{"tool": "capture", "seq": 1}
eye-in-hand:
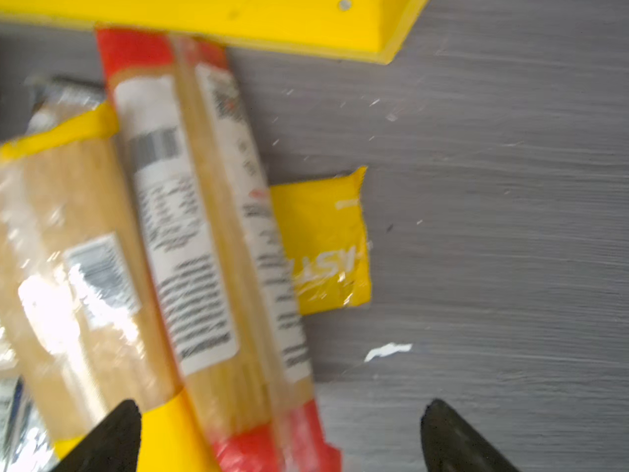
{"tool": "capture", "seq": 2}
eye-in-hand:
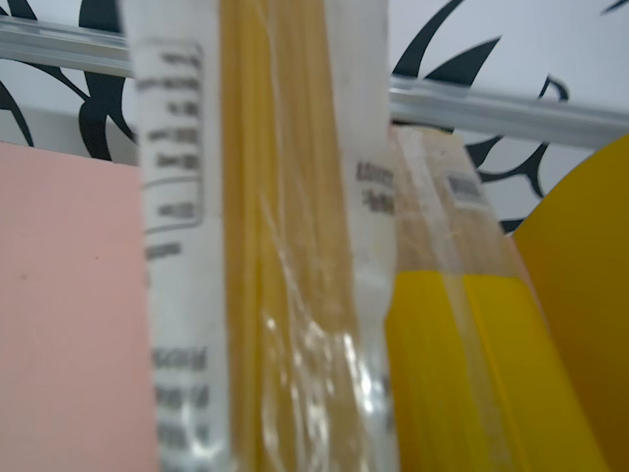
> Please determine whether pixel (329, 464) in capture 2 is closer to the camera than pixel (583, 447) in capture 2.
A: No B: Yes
B
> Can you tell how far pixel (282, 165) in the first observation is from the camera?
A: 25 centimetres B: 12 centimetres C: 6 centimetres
A
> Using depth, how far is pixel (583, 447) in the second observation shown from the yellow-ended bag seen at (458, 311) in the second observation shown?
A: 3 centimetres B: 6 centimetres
B
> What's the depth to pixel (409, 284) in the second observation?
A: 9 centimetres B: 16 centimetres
B
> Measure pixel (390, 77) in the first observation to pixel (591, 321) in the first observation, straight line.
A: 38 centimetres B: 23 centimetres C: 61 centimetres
B
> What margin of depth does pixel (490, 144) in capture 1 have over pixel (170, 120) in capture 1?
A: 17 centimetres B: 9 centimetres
B
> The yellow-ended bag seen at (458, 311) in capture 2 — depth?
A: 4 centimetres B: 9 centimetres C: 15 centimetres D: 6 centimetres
C
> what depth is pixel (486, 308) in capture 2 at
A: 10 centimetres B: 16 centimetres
B
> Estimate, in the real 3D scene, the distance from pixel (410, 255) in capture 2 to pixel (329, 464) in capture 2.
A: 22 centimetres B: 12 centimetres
B
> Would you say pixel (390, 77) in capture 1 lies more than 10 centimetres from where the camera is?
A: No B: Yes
B
